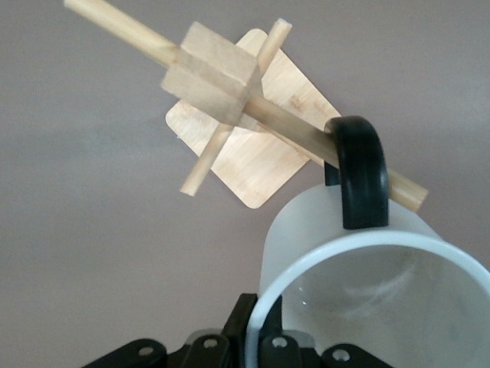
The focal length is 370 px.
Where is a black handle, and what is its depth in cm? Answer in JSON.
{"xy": [362, 174], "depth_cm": 12.3}
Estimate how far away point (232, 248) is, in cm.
48.2
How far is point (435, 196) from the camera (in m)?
0.480
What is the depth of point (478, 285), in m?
0.133
